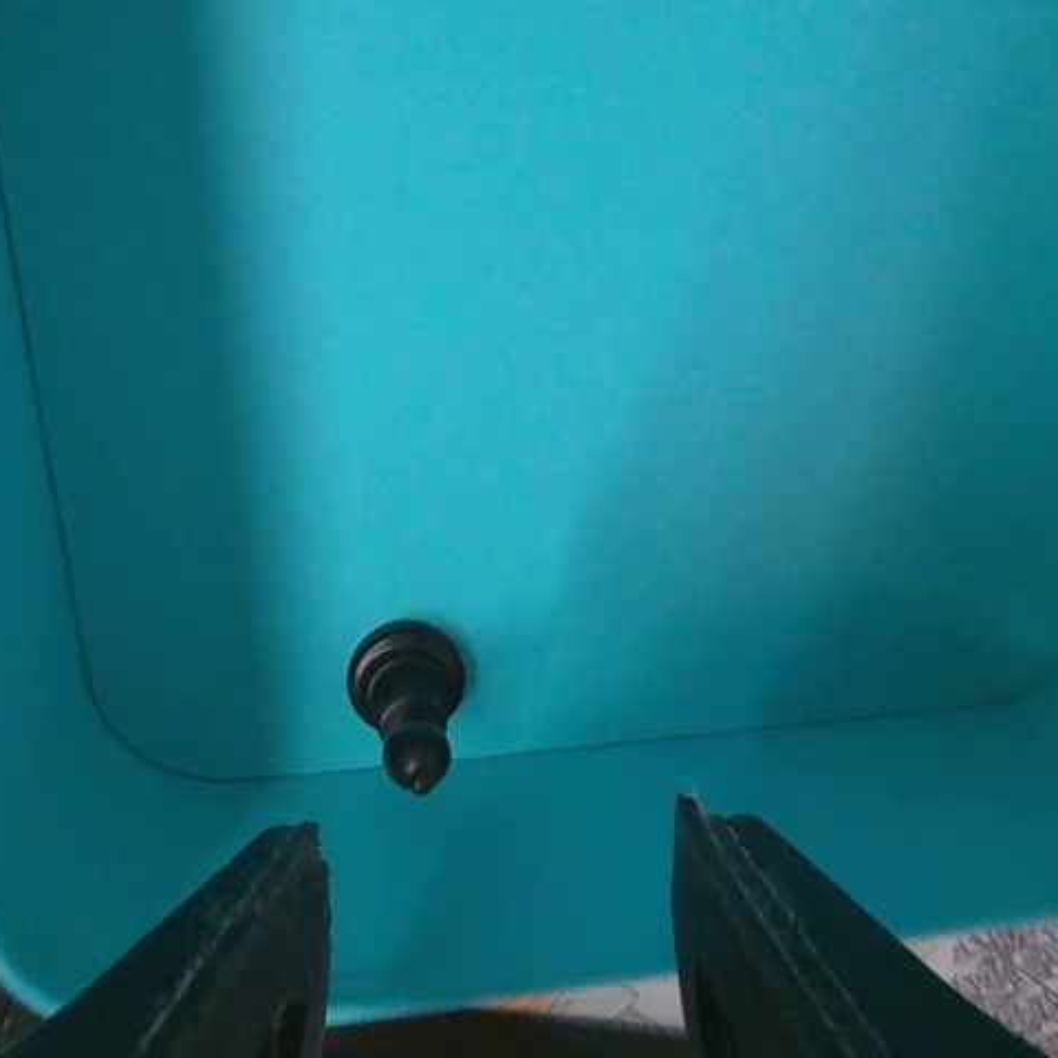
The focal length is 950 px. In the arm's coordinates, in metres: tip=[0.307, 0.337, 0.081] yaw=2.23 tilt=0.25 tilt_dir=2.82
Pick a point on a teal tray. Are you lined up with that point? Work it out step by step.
Teal tray: pixel (799, 353)
Going straight down, the gripper lands at: (444, 627)
Error right in the picture ≈ 0.060 m
Error up in the picture ≈ 0.042 m
Picture right, in the arm's axes = (cos(yaw), sin(yaw)) = (cos(2.23), sin(2.23)) = (-0.612, 0.790)
Picture up, in the arm's axes = (-sin(yaw), cos(yaw)) = (-0.790, -0.612)
Move = error right * picture right + error up * picture up = 0.060 * (-0.612, 0.790) + 0.042 * (-0.790, -0.612) = (-0.070, 0.022) m
New position = tip + move = (0.307, 0.337) + (-0.070, 0.022) = (0.237, 0.359) m
Distance to move = sqrt((-0.070)^2 + 0.022^2) = 0.073 m
Lined up (within 0.02 m)? 0.073 >= 0.02, so no
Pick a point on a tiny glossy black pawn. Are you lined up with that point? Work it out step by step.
Tiny glossy black pawn: pixel (404, 666)
Going straight down, the gripper lands at: (444, 627)
Error right in the picture ≈ -0.007 m
Error up in the picture ≈ -0.004 m
Picture right, in the arm's axes = (cos(yaw), sin(yaw)) = (cos(2.23), sin(2.23)) = (-0.612, 0.790)
Picture up, in the arm's axes = (-sin(yaw), cos(yaw)) = (-0.790, -0.612)
Move = error right * picture right + error up * picture up = -0.007 * (-0.612, 0.790) + (-0.004) * (-0.790, -0.612) = (0.007, -0.003) m
New position = tip + move = (0.307, 0.337) + (0.007, -0.003) = (0.314, 0.334) m
Distance to move = sqrt(0.007^2 + (-0.003)^2) = 0.008 m
Lined up (within 0.02 m)? 0.008 < 0.02, so yes
